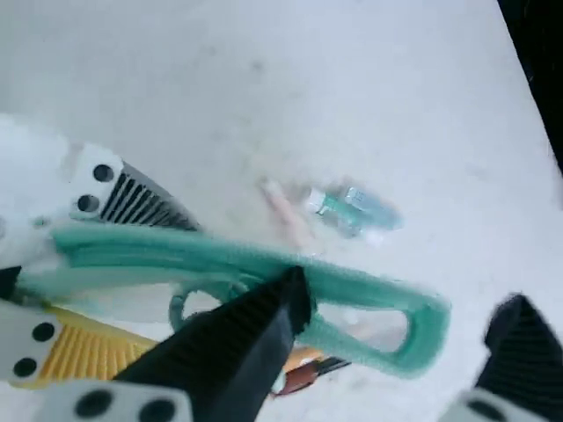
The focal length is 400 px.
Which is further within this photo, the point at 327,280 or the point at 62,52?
the point at 62,52

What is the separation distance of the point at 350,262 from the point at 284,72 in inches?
5.71

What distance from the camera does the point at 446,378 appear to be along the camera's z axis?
320mm

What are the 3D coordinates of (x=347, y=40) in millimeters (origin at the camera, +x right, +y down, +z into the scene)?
(40, -120, 279)

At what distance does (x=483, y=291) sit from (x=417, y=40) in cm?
20.0

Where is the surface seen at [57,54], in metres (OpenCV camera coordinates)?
(-0.145, -0.098, 0.248)

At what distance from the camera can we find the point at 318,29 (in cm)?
27.5

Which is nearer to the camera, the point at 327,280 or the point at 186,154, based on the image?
the point at 327,280

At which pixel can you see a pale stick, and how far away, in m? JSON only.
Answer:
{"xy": [287, 214], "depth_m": 0.285}

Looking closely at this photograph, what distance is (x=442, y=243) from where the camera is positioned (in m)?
0.309

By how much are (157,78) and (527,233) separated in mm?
303

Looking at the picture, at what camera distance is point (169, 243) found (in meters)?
0.133

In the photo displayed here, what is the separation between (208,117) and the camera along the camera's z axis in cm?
26.8

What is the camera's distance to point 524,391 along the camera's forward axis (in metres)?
0.081

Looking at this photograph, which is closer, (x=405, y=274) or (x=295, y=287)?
(x=295, y=287)

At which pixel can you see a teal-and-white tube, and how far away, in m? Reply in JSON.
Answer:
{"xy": [355, 209], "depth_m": 0.294}

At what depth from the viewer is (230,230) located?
279 mm

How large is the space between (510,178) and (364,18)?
0.166 m

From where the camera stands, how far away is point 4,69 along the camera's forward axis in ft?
0.800
